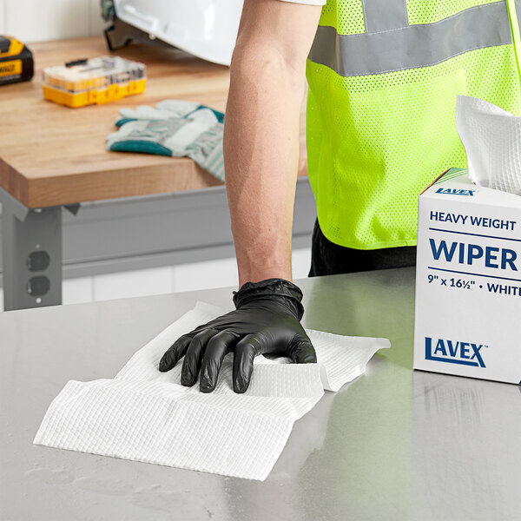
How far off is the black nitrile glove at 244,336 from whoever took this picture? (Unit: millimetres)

It's 1563mm away.

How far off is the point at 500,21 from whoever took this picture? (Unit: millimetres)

It's 1759mm away.

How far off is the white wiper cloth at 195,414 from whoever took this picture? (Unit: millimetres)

It's 1473mm away.

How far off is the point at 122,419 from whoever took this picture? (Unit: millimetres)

It's 1478mm away.

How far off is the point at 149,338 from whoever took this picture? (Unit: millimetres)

It's 1638mm away.

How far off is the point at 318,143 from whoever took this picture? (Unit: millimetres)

It's 1848mm away.

